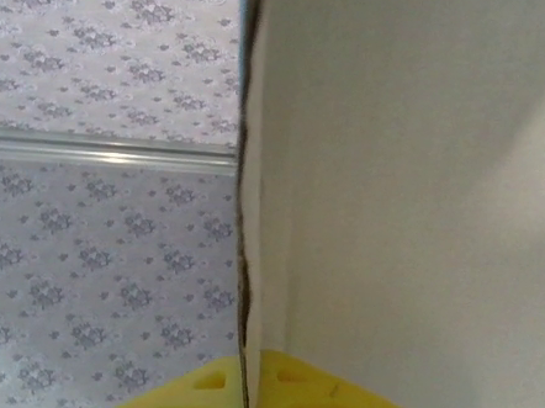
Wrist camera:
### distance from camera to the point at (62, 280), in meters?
Looks like 0.708 m.

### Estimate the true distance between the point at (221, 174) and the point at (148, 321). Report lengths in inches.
~11.0 in

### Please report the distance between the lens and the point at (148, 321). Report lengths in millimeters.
Maybe 723 mm.

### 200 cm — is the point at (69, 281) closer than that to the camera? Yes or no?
yes

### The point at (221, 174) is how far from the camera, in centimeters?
84.9 cm.

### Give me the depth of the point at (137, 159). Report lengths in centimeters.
80.1 cm or so.

